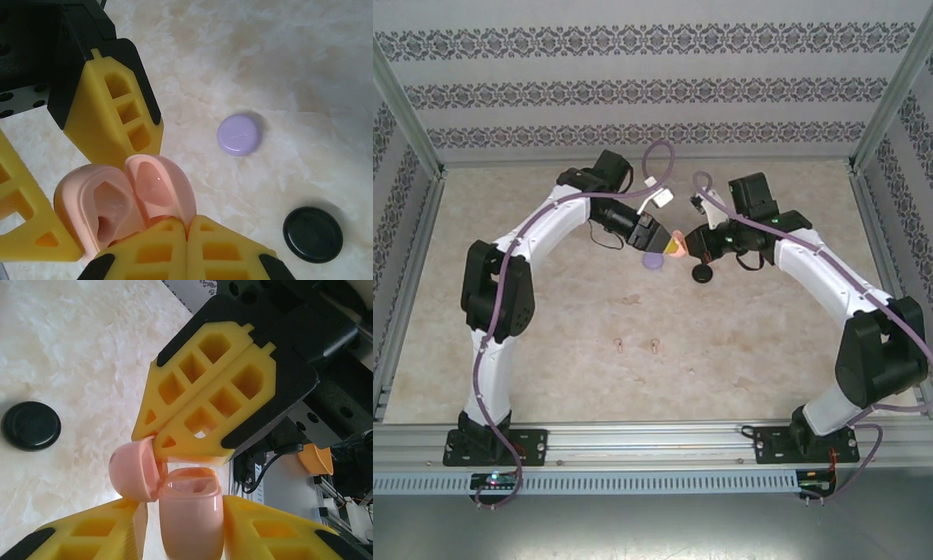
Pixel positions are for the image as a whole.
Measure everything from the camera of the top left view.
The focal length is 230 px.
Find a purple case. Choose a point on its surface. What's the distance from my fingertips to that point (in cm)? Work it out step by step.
Where the fingertips would meet: pixel (188, 229), depth ≈ 9.3 cm
Purple case: pixel (238, 135), depth ≈ 25.6 cm
Forward = object depth − fingertip depth = 25.6 − 9.3 = 16.3 cm
Right of the fingertips ≈ 5.7 cm
Down from the fingertips ≈ -4.4 cm
Distance = √(forward² + right² + down²) = √(16.3² + 5.7² + (-4.4)²) = 17.8 cm
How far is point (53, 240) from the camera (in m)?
0.070
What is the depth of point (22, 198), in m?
0.066
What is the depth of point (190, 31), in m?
0.349
